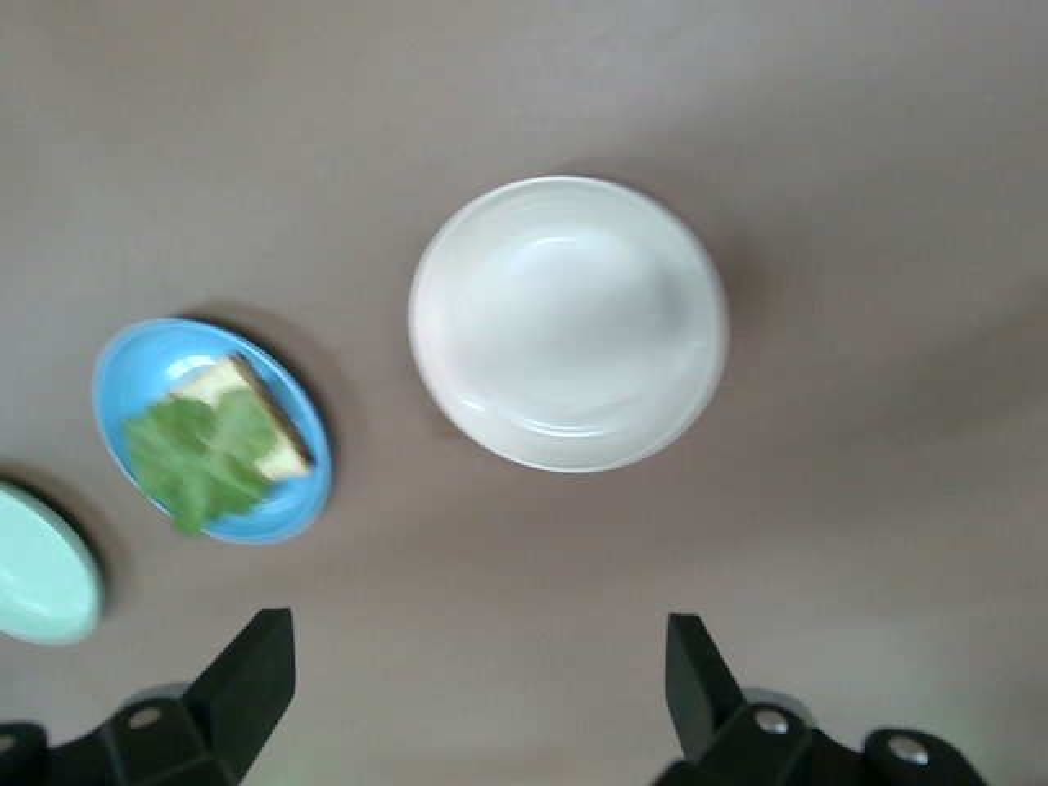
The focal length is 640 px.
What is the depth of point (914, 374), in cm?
39.6
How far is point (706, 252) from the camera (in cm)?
38.9
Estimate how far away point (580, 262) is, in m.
0.40
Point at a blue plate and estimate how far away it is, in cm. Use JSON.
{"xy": [158, 352], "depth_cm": 48.5}
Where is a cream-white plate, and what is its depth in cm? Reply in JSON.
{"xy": [569, 311], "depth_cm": 41.8}
